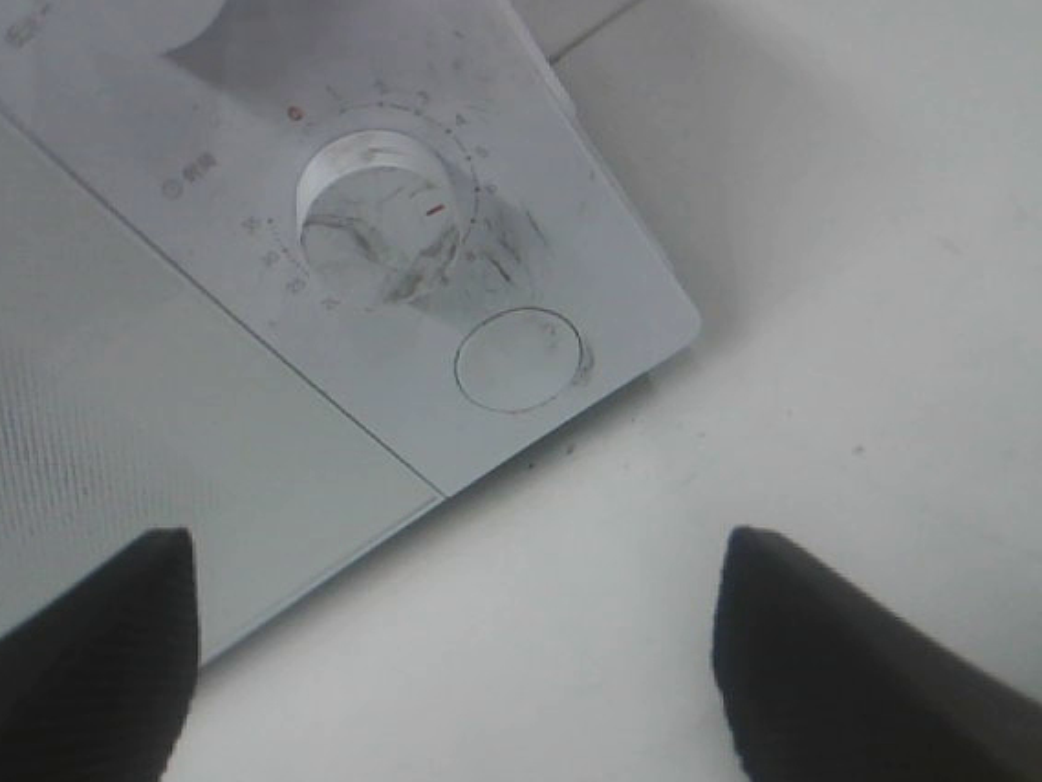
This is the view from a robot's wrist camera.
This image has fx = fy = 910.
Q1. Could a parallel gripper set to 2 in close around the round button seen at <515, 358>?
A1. yep

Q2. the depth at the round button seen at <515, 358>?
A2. 0.250 m

